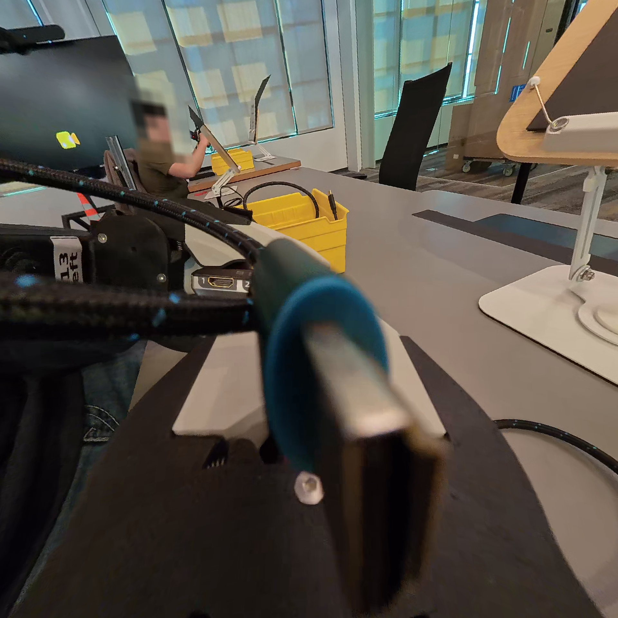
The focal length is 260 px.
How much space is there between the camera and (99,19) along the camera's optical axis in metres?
3.120

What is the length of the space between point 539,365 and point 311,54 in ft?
18.010

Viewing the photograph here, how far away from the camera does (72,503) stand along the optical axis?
0.726 ft

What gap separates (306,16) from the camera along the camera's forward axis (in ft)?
12.409

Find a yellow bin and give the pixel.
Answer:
(301,220)

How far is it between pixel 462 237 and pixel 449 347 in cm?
29.8

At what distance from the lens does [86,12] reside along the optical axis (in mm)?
2997

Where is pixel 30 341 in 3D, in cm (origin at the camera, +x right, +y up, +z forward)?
(-28.0, -3.3, 26.1)

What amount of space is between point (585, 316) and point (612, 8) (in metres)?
0.273

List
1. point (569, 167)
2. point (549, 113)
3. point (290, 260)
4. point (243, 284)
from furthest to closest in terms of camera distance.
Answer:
point (569, 167) > point (549, 113) > point (243, 284) > point (290, 260)

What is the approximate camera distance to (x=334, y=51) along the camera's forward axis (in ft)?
13.266

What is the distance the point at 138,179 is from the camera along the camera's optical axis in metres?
1.721

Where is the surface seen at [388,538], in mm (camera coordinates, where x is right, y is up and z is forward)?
(13, -38, 43)

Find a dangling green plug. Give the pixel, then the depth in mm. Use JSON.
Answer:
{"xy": [334, 351], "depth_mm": 48}

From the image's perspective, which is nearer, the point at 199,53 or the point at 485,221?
the point at 485,221

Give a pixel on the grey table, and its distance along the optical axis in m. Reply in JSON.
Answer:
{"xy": [418, 267], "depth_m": 0.414}

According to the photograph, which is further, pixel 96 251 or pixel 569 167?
pixel 569 167

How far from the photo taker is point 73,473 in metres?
0.237

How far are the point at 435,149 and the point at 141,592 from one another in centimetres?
602.2

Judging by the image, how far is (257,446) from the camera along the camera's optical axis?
0.075 metres
